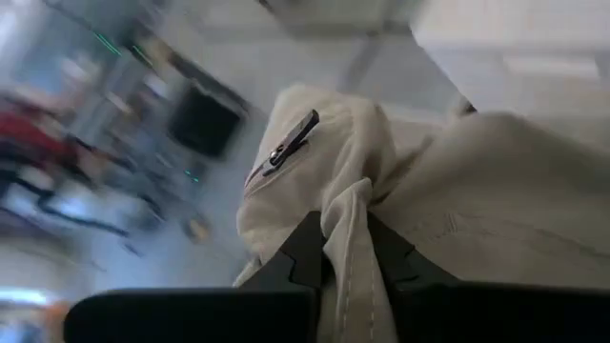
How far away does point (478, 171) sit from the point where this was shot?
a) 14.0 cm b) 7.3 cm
a)

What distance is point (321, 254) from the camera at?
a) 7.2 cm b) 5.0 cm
a)

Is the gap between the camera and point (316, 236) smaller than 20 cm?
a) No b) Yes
b)

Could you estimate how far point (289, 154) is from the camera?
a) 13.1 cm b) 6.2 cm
a)

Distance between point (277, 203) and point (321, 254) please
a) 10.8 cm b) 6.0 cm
b)

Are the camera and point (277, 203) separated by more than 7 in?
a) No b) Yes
a)

